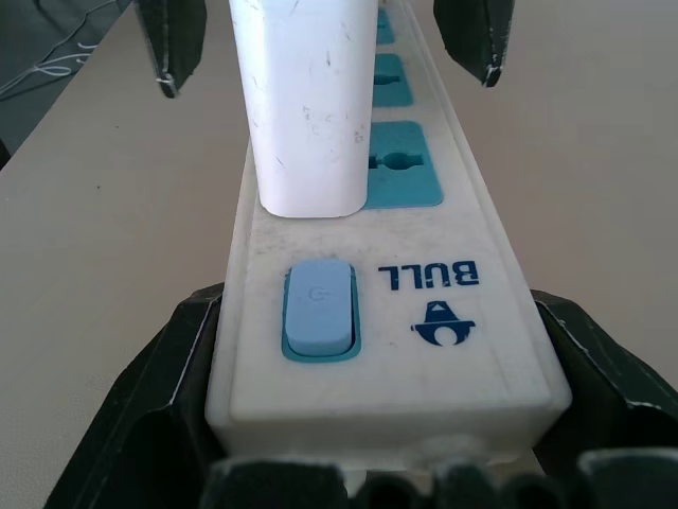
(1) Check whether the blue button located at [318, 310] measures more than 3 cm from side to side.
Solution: No.
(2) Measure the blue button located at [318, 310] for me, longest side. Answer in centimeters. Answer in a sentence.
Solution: Tip to tip, the blue button located at [318, 310] measures about 1.7 cm.
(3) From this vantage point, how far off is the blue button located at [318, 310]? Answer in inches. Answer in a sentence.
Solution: Looking through the camera, the blue button located at [318, 310] is about 2.7 in away.
